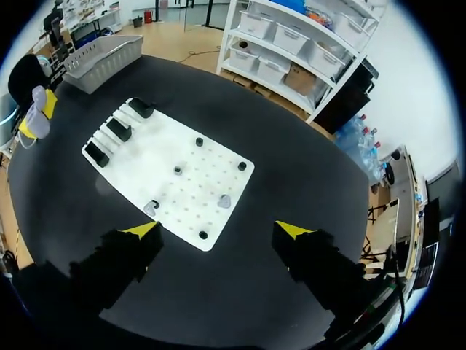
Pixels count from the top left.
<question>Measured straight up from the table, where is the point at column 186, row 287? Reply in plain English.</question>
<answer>Its height is 0.0cm.</answer>
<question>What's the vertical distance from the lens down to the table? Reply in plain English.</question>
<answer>The camera is at 22.6cm.</answer>
